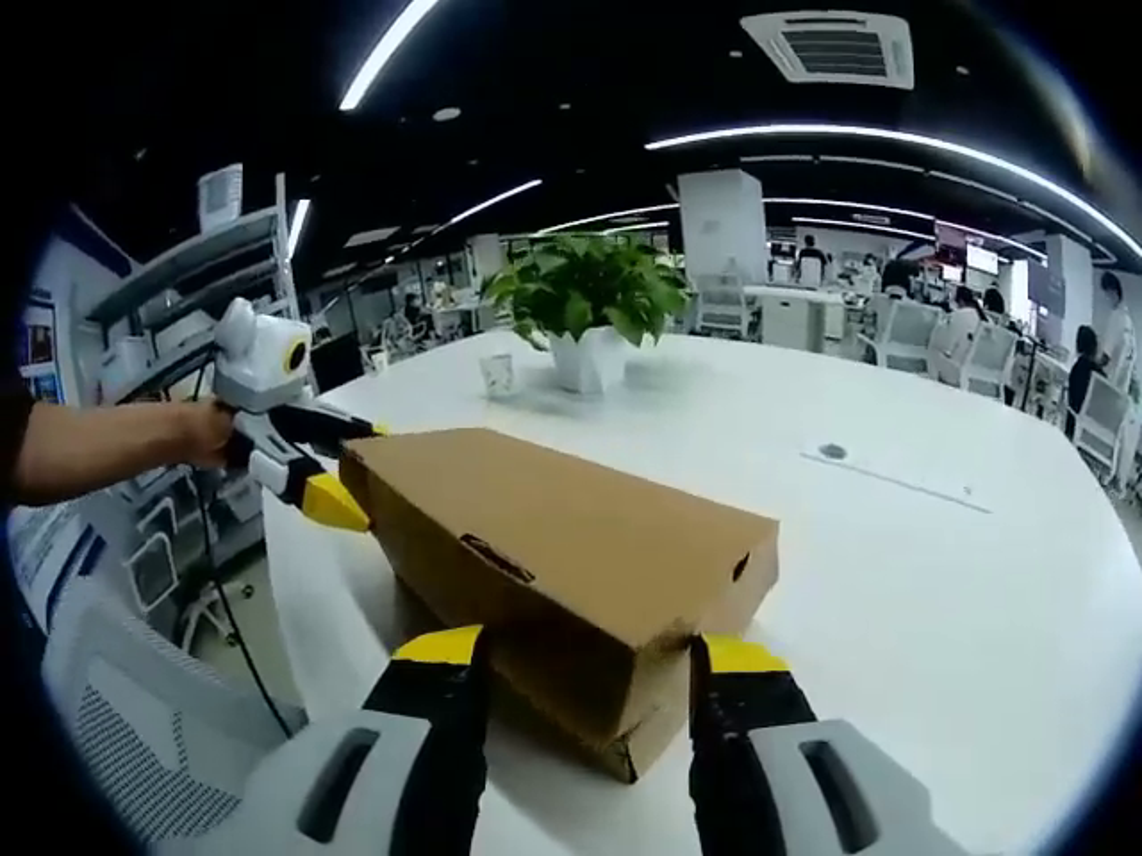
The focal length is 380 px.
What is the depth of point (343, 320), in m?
5.190
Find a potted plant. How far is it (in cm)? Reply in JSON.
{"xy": [596, 293], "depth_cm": 59.4}
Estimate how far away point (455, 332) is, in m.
5.463
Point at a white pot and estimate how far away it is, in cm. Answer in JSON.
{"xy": [589, 364], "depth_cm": 68.2}
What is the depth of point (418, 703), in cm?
6.4
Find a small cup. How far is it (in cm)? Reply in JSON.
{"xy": [496, 370], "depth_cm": 73.7}
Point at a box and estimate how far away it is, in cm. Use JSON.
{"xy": [593, 566], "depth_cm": 11.6}
